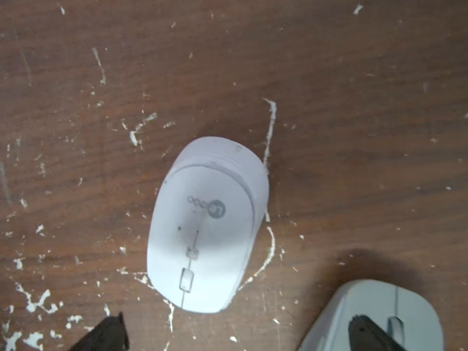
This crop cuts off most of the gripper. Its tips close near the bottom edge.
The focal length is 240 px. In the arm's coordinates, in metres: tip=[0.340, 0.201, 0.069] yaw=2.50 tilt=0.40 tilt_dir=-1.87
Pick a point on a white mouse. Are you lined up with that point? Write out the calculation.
White mouse: pixel (211, 204)
Spot straight below the gripper: (245, 273)
Offset right in the picture ~ -0.017 m
Offset up in the picture ~ 0.044 m
Picture right, in the arm's axes = (cos(yaw), sin(yaw)) = (cos(2.50), sin(2.50)) = (-0.801, 0.598)
Picture up, in the arm's axes = (-sin(yaw), cos(yaw)) = (-0.598, -0.801)
Move = offset right * picture right + offset up * picture up = -0.017 * (-0.801, 0.598) + 0.044 * (-0.598, -0.801) = (-0.013, -0.045) m
New position = tip + move = (0.340, 0.201) + (-0.013, -0.045) = (0.327, 0.156) m
Length of the move = sqrt((-0.013)**2 + (-0.045)**2) = 0.047 m
Lined up (within 0.02 m)? 0.047 >= 0.02, so no
